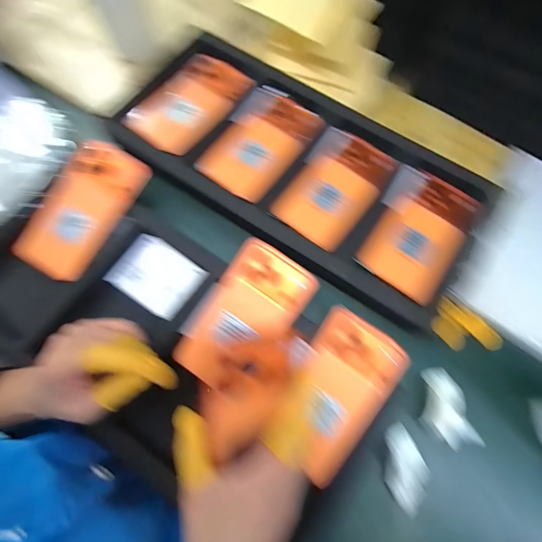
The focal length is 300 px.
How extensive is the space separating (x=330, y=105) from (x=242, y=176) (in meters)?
0.166

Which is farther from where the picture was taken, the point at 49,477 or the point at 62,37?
the point at 62,37

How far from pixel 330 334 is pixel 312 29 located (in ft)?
1.366

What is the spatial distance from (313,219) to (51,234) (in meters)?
0.321

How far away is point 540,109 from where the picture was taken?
1.168ft

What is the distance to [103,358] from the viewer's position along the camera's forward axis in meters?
0.224

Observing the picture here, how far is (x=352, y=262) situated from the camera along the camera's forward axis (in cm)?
34.9

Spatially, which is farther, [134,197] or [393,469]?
[134,197]

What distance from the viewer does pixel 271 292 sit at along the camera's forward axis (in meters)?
0.328

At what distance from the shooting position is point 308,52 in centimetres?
43.5

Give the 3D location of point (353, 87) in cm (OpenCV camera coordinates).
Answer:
(12.1, -27.1, 44.0)

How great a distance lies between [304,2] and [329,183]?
0.257 meters

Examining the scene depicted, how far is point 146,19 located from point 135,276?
2.180 ft

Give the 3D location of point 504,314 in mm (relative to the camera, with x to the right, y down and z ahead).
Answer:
(286, 53, 364)

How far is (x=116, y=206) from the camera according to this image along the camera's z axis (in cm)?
36.8

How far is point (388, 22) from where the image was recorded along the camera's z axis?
39.4cm

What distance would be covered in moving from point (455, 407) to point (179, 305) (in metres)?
0.333

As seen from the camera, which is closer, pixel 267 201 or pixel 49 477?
pixel 49 477

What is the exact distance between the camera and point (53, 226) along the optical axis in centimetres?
36.2

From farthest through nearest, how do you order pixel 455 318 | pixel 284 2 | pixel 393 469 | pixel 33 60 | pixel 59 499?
pixel 33 60, pixel 284 2, pixel 455 318, pixel 393 469, pixel 59 499

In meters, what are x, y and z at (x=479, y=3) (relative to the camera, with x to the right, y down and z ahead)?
(0.253, -0.325, 0.361)

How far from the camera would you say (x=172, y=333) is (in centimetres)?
35.1

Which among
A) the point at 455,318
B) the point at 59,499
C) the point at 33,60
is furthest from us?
the point at 33,60
